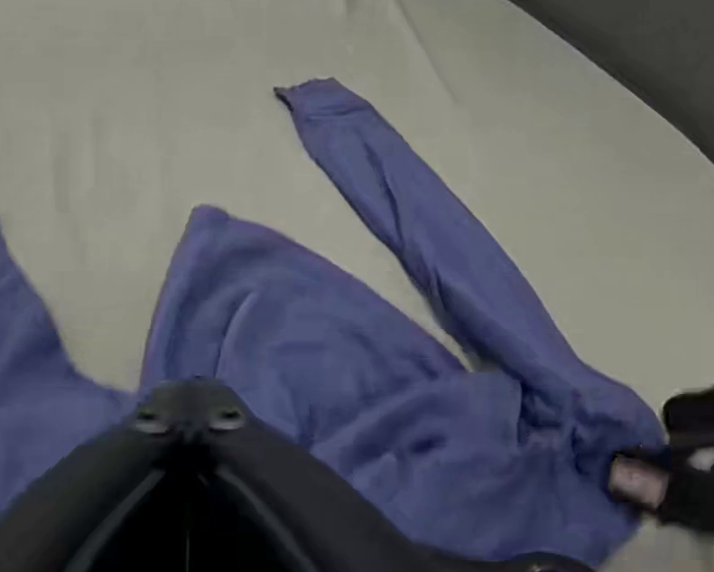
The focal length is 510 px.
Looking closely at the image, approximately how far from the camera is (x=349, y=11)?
0.695m

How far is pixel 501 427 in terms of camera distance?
1.023ft

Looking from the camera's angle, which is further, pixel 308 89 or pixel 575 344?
pixel 308 89

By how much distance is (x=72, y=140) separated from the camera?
35.5cm

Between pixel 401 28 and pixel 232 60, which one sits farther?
pixel 401 28

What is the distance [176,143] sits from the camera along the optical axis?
395 millimetres

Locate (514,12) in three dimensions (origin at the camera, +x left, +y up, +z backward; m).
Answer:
(-0.372, 0.540, -0.979)

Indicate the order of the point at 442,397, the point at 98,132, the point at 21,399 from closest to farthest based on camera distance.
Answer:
the point at 21,399 < the point at 442,397 < the point at 98,132

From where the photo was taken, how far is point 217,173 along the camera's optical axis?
0.388 m

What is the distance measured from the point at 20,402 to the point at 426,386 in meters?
0.225

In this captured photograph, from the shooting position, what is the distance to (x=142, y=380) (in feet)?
0.861

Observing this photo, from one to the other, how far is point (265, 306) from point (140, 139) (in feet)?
0.631

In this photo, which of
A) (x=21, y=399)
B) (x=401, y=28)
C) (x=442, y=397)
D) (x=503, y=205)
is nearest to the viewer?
(x=21, y=399)

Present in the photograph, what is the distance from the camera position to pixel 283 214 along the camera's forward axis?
38.5cm

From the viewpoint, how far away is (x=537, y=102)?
678 mm

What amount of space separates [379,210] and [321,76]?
0.224 meters

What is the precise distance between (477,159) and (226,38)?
31.9 cm

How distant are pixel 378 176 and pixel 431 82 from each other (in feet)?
0.817

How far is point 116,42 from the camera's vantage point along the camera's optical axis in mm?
465

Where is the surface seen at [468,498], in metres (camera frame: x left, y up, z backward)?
(-0.068, -0.119, -0.280)

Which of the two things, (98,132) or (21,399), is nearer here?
(21,399)

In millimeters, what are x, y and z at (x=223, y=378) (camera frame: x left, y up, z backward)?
(71, -53, -279)

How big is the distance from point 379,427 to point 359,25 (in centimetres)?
57.9
